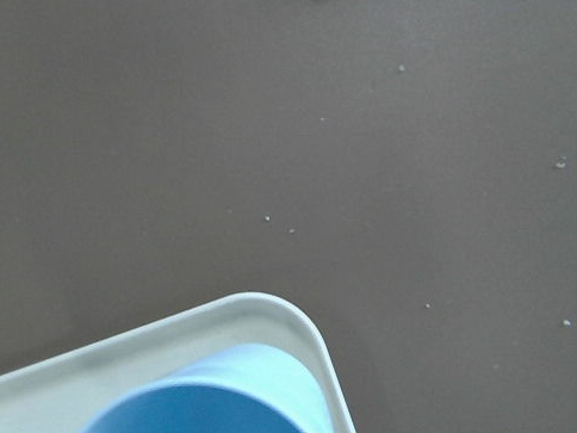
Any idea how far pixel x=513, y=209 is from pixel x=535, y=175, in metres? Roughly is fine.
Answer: 0.02 m.
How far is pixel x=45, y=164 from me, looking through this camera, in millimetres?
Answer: 279 mm.
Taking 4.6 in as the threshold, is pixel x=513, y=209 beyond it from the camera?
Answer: Yes.
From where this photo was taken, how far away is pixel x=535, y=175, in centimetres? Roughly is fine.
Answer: 25 cm.
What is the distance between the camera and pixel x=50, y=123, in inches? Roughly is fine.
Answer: 11 in.
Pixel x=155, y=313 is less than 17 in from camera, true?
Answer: Yes.
